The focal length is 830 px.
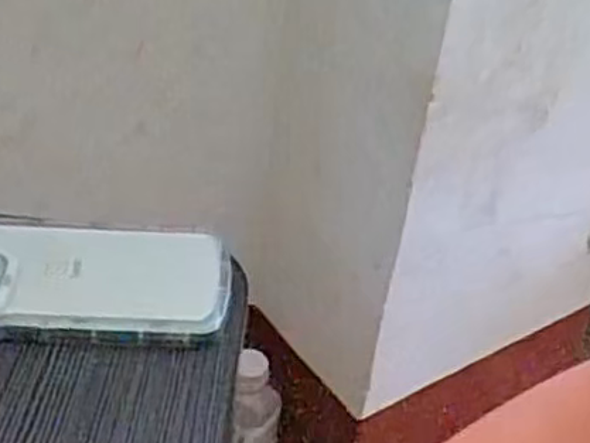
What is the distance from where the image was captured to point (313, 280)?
0.736 metres

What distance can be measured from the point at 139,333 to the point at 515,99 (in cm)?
41.2

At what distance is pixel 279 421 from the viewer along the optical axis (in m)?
0.834

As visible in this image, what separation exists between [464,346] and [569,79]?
10.95 inches

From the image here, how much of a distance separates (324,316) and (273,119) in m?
0.188

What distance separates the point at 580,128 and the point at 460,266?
0.163 metres

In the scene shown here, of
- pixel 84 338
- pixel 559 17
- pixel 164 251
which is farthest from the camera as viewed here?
pixel 559 17

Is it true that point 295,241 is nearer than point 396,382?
Yes

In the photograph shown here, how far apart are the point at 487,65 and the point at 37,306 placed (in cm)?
40.3

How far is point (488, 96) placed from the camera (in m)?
0.652

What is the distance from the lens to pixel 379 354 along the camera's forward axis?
77.5 centimetres

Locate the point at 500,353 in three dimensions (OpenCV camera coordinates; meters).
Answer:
(0.215, 0.138, 0.895)

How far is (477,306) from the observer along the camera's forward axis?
807 millimetres

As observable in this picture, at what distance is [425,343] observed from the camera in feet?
2.614

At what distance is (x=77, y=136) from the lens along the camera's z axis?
0.658 m

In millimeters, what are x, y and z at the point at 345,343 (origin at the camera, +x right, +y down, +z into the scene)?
(46, 110, 766)

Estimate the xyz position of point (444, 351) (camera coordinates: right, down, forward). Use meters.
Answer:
(0.144, 0.125, 0.818)

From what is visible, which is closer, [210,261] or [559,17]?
[210,261]

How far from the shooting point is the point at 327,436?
86.1 centimetres

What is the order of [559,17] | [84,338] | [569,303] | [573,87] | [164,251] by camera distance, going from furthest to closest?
1. [569,303]
2. [573,87]
3. [559,17]
4. [164,251]
5. [84,338]

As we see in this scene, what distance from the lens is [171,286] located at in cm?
39.9

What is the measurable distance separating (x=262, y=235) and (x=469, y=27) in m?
0.249

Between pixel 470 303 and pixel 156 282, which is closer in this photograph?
pixel 156 282
